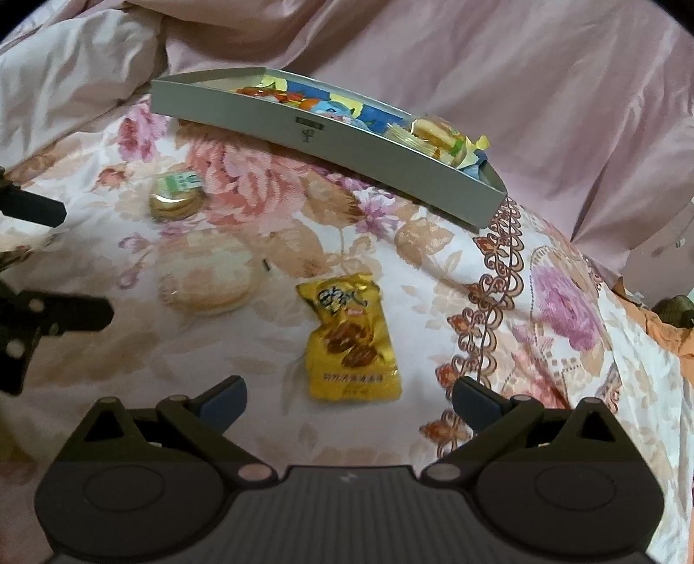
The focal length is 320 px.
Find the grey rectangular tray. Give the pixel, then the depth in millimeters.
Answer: (330, 143), 232 mm
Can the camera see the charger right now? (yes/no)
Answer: no
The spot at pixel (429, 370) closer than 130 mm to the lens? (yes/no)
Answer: no
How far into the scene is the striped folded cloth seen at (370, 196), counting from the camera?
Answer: not in frame
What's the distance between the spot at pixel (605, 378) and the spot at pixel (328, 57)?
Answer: approximately 623 mm
